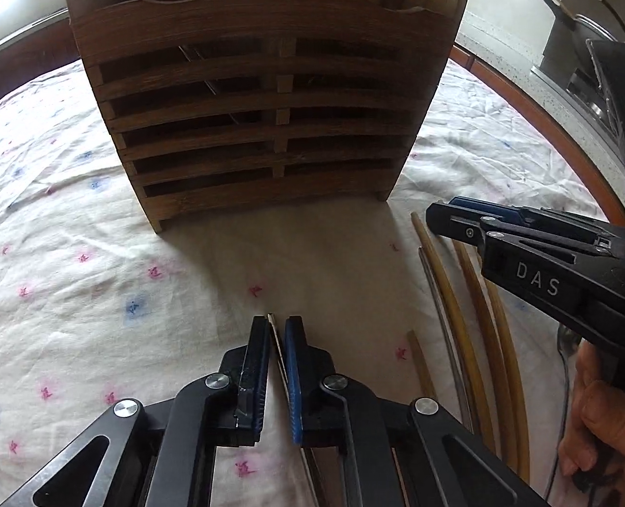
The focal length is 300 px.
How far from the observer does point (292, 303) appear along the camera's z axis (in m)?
0.134

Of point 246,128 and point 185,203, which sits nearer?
point 246,128

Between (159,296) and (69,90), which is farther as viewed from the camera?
(69,90)

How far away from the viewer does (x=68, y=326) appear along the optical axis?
0.345 ft

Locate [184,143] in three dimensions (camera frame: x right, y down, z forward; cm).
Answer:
(-5.0, -4.5, 10.6)

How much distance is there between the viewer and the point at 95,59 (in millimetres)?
62

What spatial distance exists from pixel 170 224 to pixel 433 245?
0.149 meters

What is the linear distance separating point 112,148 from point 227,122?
0.130 meters

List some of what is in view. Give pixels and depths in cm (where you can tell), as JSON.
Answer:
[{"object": "flowered tablecloth", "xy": [47, 271], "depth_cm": 11.6}, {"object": "slatted wooden utensil holder", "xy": [269, 126], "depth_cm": 11.4}, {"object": "wok", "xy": [578, 25]}, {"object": "thin metal chopstick", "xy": [283, 367]}]

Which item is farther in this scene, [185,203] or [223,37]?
[185,203]

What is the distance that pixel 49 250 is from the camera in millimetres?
123

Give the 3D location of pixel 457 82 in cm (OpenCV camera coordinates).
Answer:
(21.7, -24.0, 33.9)

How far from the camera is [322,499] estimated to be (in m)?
0.089

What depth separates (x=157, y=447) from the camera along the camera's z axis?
0.056 metres

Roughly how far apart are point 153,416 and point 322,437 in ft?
0.145

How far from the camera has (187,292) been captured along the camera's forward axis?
128 mm

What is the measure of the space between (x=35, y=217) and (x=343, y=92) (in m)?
0.201

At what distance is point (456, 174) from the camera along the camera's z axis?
20.9 cm
